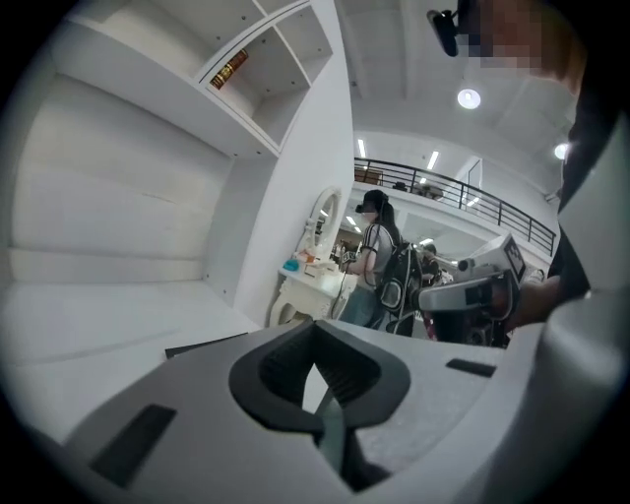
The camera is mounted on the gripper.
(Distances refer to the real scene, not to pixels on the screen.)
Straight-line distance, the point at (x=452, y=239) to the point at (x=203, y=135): 5.87 meters.
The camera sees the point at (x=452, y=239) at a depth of 3.74 meters.
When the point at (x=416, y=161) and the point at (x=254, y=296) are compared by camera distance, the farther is the point at (x=416, y=161).
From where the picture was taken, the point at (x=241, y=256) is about 0.44 meters away.
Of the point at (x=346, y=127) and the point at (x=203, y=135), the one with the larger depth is the point at (x=346, y=127).
